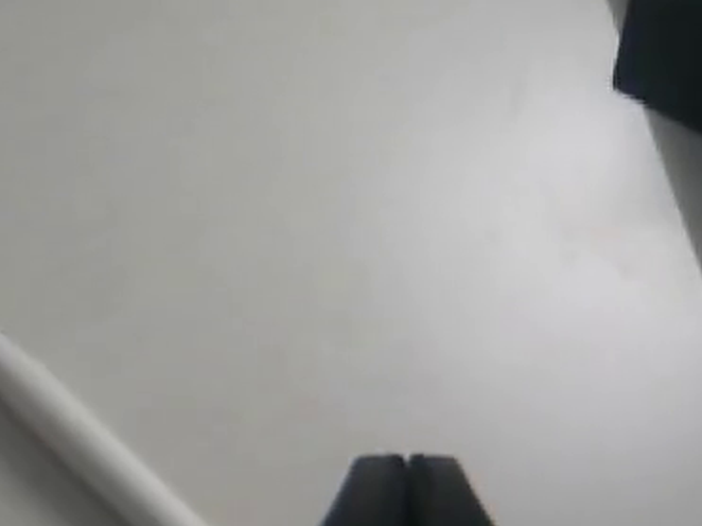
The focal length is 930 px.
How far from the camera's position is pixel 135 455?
0.281 meters

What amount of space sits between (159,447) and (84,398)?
27 millimetres

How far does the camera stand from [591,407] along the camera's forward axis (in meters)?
0.368

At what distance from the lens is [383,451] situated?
0.318m

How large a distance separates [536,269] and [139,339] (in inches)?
6.74

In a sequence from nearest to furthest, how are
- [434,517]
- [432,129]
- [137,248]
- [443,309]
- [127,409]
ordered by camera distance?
[434,517] < [127,409] < [137,248] < [443,309] < [432,129]

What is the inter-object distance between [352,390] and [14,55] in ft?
0.521

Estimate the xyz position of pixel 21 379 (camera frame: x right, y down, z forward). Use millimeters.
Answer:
(-94, 34, 275)

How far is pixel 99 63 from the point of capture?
333mm

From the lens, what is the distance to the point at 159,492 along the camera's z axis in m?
0.279

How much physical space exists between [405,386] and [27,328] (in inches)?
5.05

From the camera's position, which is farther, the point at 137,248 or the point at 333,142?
the point at 333,142

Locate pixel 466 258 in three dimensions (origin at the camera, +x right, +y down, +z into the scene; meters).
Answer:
(0.046, -0.002, 0.372)

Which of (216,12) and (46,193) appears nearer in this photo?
(46,193)

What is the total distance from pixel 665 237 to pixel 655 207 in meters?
0.016

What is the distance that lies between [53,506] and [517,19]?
0.308 meters

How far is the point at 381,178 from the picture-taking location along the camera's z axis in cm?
36.9

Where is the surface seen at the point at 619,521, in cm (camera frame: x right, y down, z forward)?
(10.3, 9.9, 35.1)

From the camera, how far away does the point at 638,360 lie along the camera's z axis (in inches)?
15.40

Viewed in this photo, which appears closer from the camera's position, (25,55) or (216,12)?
(25,55)

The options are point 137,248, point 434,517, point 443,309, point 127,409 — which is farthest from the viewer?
point 443,309

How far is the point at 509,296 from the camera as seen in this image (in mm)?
374

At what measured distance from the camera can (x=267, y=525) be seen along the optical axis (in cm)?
29.0
